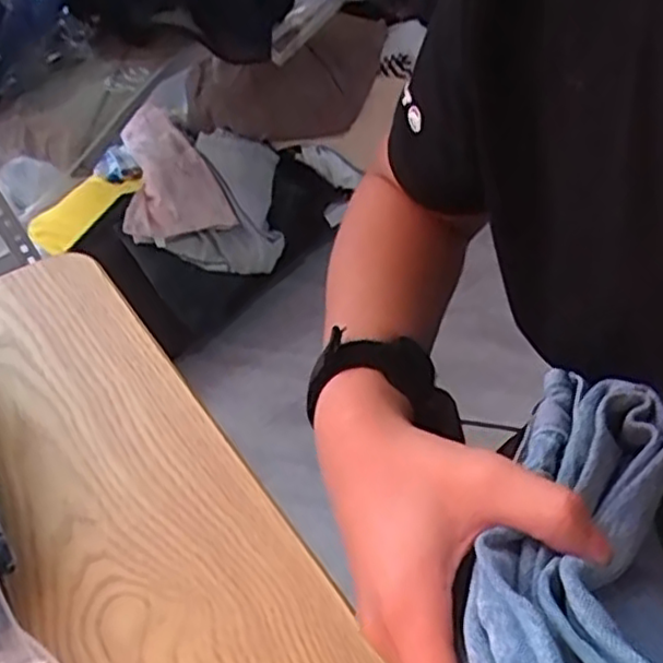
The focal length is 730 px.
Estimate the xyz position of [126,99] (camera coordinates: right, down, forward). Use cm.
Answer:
(-25.8, -29.1, 92.7)

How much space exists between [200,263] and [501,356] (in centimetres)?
53.7

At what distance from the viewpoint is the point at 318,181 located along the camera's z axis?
1352 mm

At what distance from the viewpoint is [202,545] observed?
0.41 meters

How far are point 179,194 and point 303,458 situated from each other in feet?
1.66

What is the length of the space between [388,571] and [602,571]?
0.258ft

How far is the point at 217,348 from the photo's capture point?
4.427 feet

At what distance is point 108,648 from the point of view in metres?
0.39

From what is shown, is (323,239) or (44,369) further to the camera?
(323,239)

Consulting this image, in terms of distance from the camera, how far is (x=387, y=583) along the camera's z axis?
277mm

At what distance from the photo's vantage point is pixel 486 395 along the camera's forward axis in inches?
44.96

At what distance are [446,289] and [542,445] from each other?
0.17m

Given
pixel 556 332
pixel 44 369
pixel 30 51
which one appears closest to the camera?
pixel 556 332

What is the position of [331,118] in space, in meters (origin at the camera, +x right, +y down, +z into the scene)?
(0.000, -0.403, 1.393)

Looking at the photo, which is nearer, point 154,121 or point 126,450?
point 126,450

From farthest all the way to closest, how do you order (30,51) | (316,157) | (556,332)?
(316,157) → (30,51) → (556,332)

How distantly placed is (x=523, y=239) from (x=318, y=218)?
1075 mm

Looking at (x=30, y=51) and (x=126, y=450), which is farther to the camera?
(x=30, y=51)

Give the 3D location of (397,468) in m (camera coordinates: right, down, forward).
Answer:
(0.028, 0.058, 0.310)

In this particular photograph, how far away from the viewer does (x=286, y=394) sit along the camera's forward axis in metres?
1.31

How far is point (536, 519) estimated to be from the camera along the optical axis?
26.7 centimetres

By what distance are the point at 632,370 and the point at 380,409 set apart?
0.356 feet

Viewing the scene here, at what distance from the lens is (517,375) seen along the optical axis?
1.15 metres
